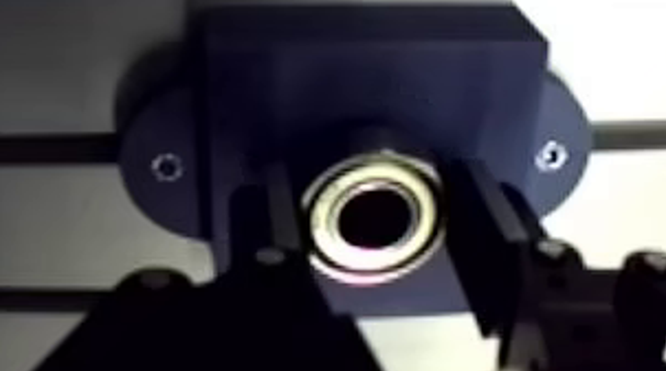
From the camera, how far is the bearing located at column 376, row 218? Measure in millimetres. 186
Compute the depth of the dark blue housing located at column 365, row 69 in camera coordinates. Measure in millimetres. 177
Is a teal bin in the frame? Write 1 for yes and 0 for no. 0
